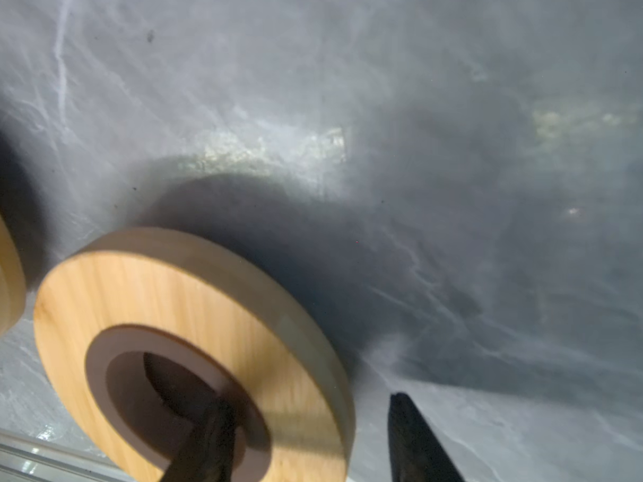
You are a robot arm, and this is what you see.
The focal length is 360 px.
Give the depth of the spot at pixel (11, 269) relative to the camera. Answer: 11.3cm
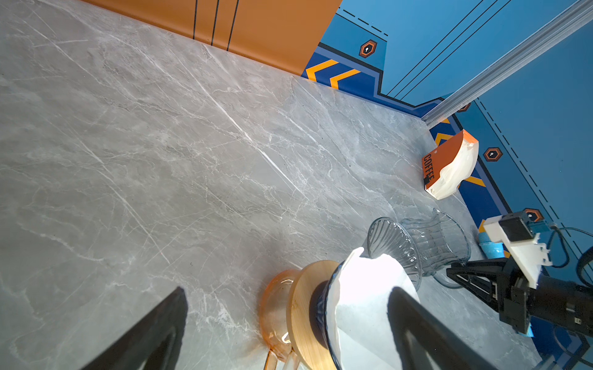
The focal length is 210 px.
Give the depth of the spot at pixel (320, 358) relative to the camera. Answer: 19.5cm
